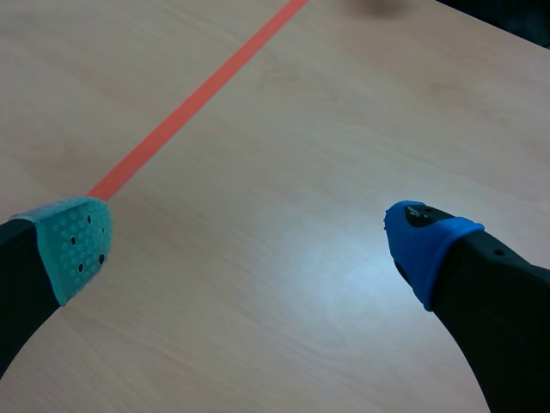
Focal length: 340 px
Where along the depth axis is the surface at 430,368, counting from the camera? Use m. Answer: 0.271 m
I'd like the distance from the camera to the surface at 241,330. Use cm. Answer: 26.9 cm
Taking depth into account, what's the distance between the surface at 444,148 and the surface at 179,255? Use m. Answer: 0.309 m
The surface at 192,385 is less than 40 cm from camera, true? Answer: Yes
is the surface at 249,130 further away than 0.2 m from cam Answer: Yes
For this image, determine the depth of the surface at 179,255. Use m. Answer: 0.291 m
